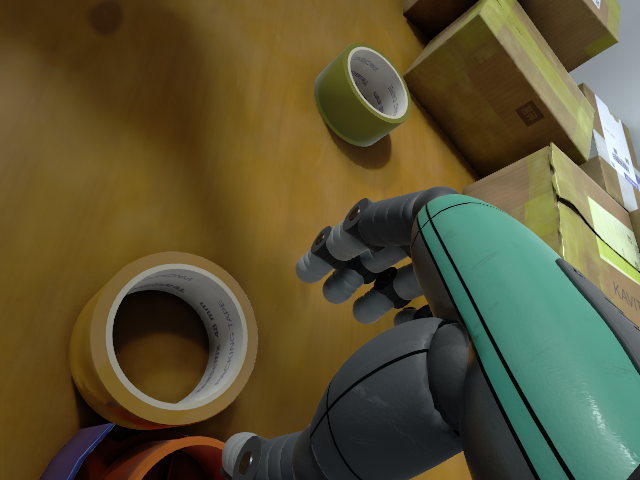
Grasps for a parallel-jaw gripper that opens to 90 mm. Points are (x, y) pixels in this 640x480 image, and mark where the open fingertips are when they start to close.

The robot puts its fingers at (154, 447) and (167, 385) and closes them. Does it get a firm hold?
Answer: No

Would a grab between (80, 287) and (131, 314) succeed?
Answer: Yes

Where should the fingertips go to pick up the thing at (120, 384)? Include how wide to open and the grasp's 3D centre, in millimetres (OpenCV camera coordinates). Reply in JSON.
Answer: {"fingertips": [[121, 254], [145, 306]], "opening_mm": 35, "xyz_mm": [-115, 25, 291]}

